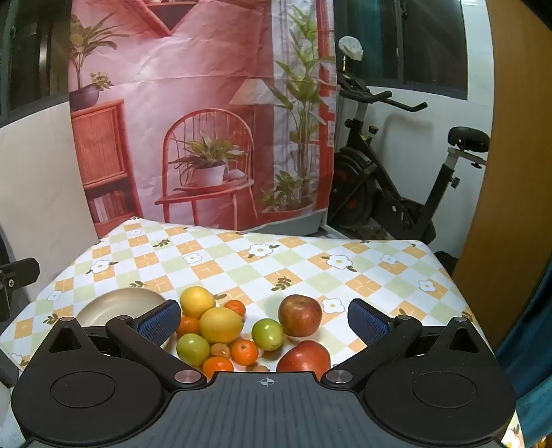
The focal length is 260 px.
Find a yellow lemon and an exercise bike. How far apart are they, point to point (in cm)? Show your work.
Yellow lemon: pixel (221, 324), depth ~ 34.5 cm
Exercise bike: pixel (363, 193), depth ~ 138.1 cm
Difference across the image ~ 73.7 cm
Depth difference = 138.1 - 34.5 = 103.6 cm
Straight-line distance = sqrt(difference across the image**2 + depth difference**2) = sqrt(73.7**2 + 103.6**2) = 127.1 cm
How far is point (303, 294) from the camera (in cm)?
46.6
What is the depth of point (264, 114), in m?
1.069
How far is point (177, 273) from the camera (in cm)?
52.3
